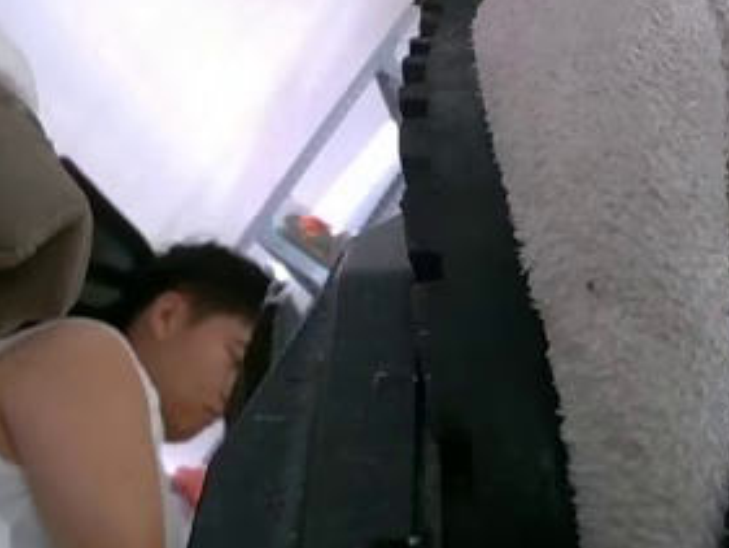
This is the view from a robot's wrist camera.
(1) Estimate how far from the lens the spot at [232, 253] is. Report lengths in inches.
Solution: 52.1 in
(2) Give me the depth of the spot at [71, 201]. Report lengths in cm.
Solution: 24.8 cm
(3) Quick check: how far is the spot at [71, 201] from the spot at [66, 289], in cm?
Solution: 2.4 cm
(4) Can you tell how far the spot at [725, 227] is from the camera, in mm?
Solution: 65 mm
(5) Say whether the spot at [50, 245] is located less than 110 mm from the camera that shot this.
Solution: No
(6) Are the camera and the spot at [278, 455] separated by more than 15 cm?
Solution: No
